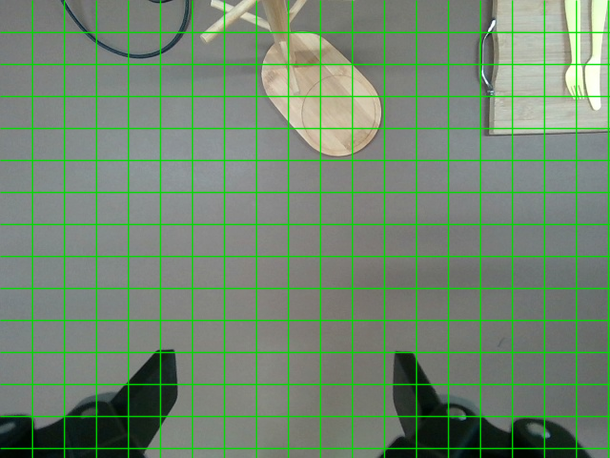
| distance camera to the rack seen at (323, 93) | 594 millimeters |
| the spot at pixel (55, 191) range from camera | 633 millimeters |
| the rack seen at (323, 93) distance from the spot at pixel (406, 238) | 275 millimeters |
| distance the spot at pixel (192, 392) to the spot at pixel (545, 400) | 643 millimeters |
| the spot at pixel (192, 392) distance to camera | 674 millimeters |
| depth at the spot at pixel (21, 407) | 684 millimeters |
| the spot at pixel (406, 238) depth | 631 millimeters |
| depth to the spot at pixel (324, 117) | 599 millimeters |
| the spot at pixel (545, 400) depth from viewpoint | 662 millimeters |
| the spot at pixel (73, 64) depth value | 606 millimeters |
